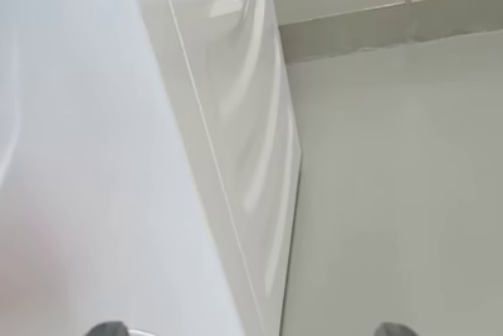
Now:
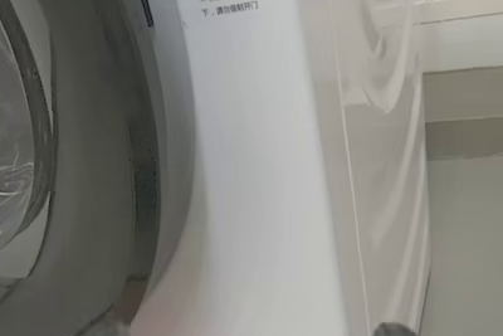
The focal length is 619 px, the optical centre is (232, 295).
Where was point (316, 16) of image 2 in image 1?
out of view
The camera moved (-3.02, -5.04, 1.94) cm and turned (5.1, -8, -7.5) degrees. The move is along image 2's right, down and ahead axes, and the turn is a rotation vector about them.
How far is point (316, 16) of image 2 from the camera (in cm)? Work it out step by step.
In image 1: out of view, so can't triangulate
Depth by eye ~ 29.9 cm
